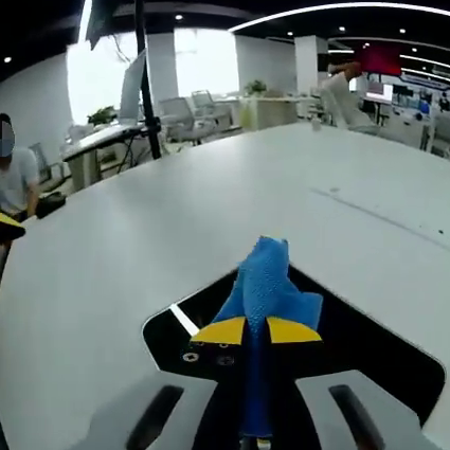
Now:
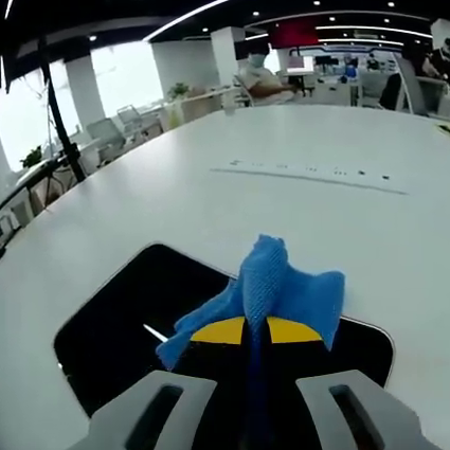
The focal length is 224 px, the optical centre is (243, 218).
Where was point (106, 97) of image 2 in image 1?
[182, 77]
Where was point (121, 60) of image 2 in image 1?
[203, 45]
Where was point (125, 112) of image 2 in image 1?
[199, 96]
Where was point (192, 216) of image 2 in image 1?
[300, 233]
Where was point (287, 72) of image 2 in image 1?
[365, 95]
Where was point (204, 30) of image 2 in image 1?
[289, 33]
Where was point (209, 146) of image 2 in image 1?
[303, 161]
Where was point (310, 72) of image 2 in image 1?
[388, 101]
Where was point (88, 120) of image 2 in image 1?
[161, 95]
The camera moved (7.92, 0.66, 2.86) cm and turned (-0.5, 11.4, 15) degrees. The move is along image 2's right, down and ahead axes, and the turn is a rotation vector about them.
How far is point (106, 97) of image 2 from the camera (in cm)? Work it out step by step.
In image 1: (182, 77)
Lens distortion: too large to triangulate
Depth by eye: about 341.1 cm
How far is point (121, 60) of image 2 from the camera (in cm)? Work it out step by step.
In image 1: (203, 45)
Lens distortion: too large to triangulate
Depth by eye: about 335.4 cm
